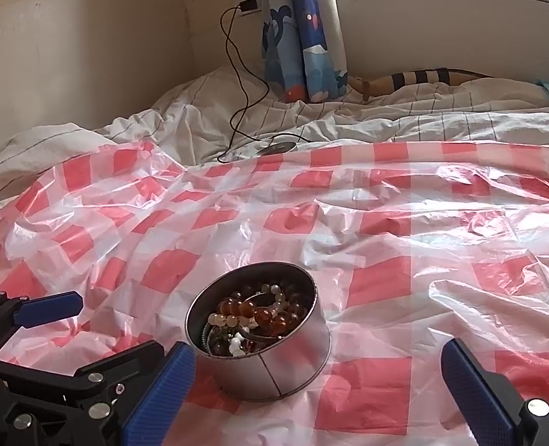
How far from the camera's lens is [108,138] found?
580mm

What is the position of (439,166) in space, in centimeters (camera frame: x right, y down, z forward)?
(23.8, -9.0, 41.0)

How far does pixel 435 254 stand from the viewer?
0.26 m

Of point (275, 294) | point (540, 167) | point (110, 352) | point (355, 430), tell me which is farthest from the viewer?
point (540, 167)

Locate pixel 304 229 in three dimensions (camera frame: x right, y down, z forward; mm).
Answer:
(34, 7, 362)

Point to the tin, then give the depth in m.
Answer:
(265, 366), 0.171 m

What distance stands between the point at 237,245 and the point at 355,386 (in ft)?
0.69

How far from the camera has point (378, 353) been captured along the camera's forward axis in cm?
18.8

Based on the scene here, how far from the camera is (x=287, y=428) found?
0.16m

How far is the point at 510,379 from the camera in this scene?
0.425 ft

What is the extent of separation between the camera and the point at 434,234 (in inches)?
11.64

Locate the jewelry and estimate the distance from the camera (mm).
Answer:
(256, 315), 211 mm

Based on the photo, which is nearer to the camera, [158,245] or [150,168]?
[158,245]

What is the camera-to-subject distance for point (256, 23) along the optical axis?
3.194 ft

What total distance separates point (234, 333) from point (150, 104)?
1.01 meters

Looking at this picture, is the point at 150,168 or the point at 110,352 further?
the point at 150,168

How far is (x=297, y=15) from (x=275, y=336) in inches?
34.55

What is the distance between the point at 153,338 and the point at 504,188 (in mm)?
463

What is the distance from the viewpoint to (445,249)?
267 mm
